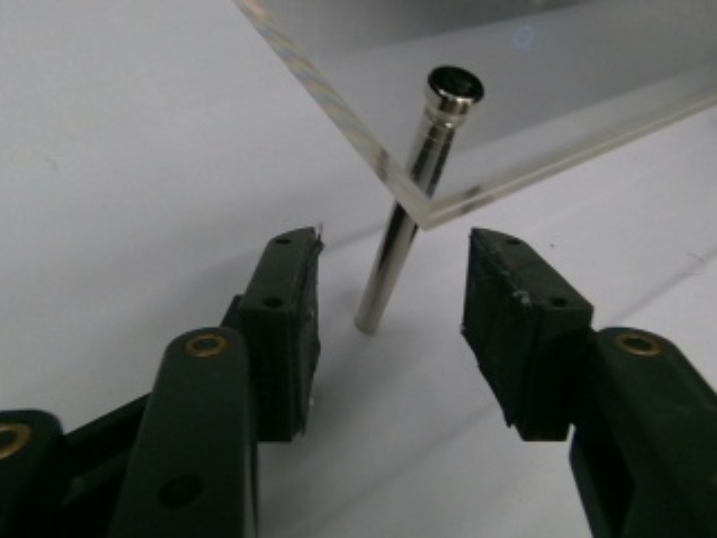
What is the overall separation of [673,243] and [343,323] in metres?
0.126

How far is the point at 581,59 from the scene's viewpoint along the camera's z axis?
0.201 metres

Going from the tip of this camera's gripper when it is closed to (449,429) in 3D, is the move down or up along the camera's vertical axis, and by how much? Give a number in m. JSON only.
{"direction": "down", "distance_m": 0.037}

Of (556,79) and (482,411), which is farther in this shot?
(556,79)

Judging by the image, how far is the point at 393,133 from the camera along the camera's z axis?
0.504ft

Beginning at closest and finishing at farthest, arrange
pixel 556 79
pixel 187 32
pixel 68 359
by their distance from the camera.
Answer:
pixel 68 359 → pixel 187 32 → pixel 556 79

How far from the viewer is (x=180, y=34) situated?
148mm

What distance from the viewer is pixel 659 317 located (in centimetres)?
15.4

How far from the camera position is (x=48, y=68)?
0.131 meters

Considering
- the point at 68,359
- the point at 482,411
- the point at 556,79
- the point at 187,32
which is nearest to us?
the point at 68,359

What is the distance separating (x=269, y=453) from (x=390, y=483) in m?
0.028

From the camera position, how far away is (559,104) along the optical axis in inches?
7.23

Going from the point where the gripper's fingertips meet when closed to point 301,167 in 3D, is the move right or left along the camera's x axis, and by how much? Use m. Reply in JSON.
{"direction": "left", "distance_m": 0.027}

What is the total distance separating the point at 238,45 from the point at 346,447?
4.84 inches

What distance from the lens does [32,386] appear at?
0.326ft

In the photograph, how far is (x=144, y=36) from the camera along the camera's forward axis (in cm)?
14.4

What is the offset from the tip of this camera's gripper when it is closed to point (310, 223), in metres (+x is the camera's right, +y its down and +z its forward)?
(-0.024, -0.015, 0.021)

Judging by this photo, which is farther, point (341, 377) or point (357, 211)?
point (357, 211)

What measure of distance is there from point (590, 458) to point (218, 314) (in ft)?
0.272

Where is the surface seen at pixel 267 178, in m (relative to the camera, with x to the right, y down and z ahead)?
(-0.025, -0.025, 0.135)

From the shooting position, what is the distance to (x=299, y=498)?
10.4 cm

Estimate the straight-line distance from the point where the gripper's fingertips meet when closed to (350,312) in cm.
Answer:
2.1

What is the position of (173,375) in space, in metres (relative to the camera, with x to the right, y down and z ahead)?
(-0.024, 0.014, 0.062)

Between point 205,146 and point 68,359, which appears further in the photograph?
point 205,146

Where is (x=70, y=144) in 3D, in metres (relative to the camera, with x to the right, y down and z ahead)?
(-0.073, -0.032, 0.123)

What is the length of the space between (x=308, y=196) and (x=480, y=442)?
79 millimetres

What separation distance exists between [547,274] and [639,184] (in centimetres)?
12.5
